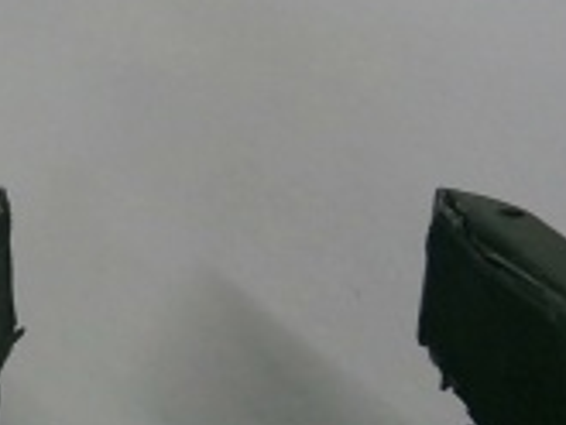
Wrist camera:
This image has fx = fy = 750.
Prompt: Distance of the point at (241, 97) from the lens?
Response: 6.5 inches

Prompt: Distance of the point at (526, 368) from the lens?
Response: 3.2 inches

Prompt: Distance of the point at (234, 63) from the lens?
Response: 6.7 inches

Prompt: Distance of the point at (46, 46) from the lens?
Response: 6.5 inches

